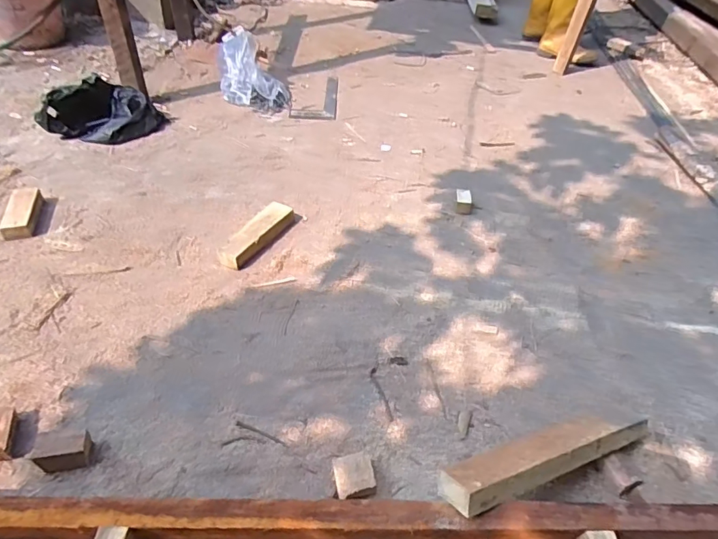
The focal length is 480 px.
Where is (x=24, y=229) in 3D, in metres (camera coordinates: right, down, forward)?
(-0.730, -0.087, 1.048)

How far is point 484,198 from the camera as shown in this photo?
1.294 m

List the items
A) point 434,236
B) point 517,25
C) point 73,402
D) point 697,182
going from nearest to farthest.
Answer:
point 73,402 → point 434,236 → point 697,182 → point 517,25

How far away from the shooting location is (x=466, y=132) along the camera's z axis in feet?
5.136

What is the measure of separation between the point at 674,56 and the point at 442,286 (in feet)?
6.463

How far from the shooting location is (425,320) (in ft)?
3.277

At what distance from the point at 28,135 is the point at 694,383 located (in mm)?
1736

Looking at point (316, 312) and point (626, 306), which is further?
point (626, 306)

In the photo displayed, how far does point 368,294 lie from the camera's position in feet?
3.353

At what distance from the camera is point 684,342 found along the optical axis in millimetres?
1010

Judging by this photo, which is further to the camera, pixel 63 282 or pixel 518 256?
pixel 518 256

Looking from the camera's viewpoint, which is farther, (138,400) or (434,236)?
(434,236)

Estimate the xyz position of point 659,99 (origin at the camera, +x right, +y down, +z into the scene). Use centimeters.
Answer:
(116.5, -66.1, 186.4)

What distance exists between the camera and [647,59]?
2132 mm

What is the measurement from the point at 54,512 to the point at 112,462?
5.71 inches

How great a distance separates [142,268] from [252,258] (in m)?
0.233

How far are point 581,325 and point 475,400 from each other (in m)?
0.322

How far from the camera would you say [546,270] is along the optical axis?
1.126 m

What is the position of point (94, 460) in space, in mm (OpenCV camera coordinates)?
(-405, 292, 734)

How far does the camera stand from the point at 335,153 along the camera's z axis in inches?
55.73

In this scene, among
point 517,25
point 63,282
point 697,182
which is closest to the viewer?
point 63,282

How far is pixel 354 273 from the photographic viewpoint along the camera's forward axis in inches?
41.86

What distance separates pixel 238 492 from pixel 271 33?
6.203 ft
